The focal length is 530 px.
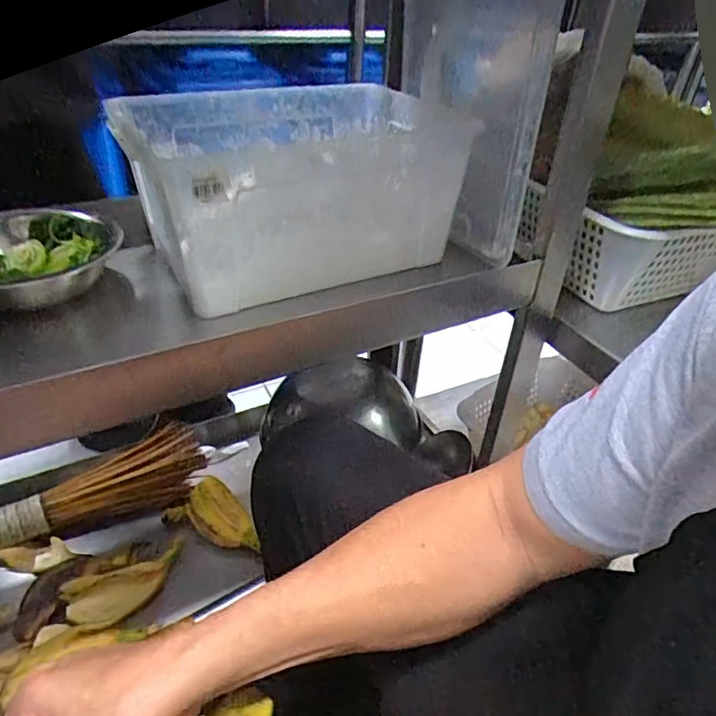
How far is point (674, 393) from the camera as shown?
0.248 meters

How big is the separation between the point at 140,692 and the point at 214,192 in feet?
1.090

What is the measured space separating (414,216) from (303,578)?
1.158 feet

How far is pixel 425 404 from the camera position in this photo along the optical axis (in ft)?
3.132

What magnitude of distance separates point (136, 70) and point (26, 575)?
1075 mm

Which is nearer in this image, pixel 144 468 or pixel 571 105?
pixel 571 105

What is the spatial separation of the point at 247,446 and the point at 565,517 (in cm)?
60.4

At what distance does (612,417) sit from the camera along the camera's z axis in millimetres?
284

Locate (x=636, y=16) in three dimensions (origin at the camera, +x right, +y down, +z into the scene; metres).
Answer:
(0.205, -0.251, 0.393)

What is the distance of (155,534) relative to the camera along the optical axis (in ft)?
2.285

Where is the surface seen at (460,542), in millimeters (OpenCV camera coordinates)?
(65, 117, 337)

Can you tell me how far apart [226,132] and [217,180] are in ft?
0.704

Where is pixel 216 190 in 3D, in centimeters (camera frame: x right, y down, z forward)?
(-10.9, -12.9, 41.1)

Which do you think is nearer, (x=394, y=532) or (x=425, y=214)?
(x=394, y=532)

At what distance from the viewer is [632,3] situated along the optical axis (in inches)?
15.18

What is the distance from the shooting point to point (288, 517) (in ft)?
1.521

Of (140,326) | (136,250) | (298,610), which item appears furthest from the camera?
(136,250)

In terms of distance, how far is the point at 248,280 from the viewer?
18.80 inches

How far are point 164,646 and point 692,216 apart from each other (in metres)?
0.528

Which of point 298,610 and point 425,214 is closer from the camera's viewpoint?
point 298,610

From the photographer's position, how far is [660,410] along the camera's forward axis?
0.254 meters

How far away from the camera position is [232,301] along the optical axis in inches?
19.05

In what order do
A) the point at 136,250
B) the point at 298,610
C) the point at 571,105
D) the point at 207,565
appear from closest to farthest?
the point at 298,610 → the point at 571,105 → the point at 136,250 → the point at 207,565
